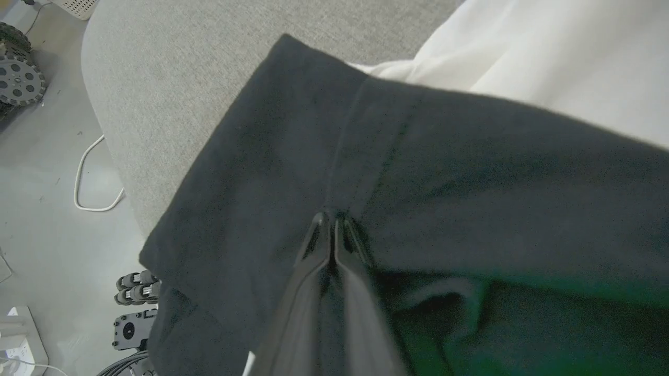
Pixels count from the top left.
depth reading for the spot at pixel (405,29): 13 cm
closer to viewer the spot at pixel (54,123) vs the spot at pixel (204,79): The spot at pixel (204,79)
distance camera to the spot at pixel (56,237): 82 cm
the spot at pixel (163,45) or the spot at pixel (258,200) in front: The spot at pixel (258,200)
